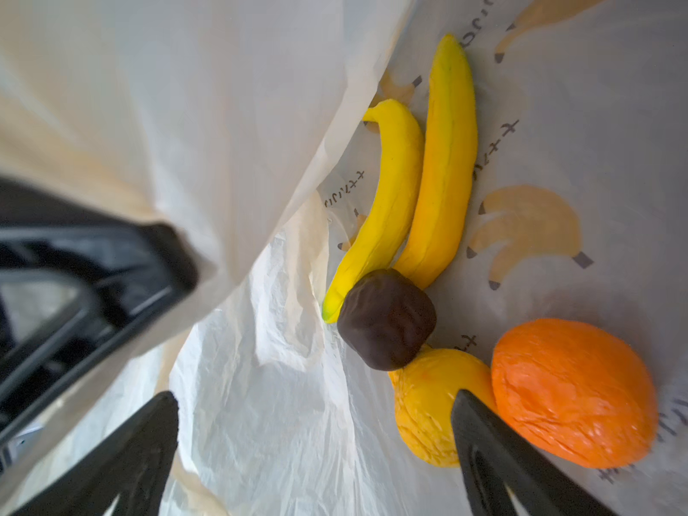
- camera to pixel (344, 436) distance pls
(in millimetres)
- 289 mm.
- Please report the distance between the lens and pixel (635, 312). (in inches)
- 5.8 in.
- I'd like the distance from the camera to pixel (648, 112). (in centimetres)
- 14.2 cm.
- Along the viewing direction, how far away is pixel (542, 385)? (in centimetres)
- 14.2 cm.
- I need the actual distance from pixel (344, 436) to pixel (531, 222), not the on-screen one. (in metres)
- 0.239 m.
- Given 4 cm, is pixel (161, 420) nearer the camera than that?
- Nope.
